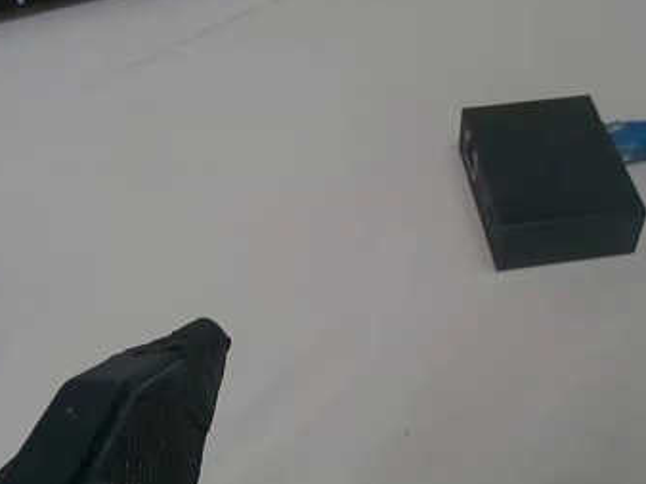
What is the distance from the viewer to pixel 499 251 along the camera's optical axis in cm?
21.8

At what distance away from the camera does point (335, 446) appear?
0.631 ft

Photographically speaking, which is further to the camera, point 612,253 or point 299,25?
point 299,25

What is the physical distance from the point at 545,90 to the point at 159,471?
231 millimetres

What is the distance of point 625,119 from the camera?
259 millimetres

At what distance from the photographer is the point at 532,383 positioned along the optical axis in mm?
195

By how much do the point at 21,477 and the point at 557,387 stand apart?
6.11 inches

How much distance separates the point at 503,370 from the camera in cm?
20.0

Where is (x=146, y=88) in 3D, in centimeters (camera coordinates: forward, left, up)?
(29.9, 6.6, 5.8)

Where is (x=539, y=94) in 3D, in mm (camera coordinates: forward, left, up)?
(271, -79, 54)

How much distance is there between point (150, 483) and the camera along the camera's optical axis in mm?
77

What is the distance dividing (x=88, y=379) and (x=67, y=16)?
28.8cm

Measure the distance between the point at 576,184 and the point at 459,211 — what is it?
3.9 cm

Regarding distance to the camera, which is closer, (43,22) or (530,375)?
(530,375)

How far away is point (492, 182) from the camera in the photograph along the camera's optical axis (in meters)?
0.221

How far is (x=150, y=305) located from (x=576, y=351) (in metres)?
0.124

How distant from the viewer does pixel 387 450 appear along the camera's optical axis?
19.0 cm

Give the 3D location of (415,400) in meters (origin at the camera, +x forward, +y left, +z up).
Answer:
(0.198, -0.025, -0.042)

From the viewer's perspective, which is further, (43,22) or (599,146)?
(43,22)

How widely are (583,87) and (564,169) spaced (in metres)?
0.065

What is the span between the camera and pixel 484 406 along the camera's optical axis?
193mm
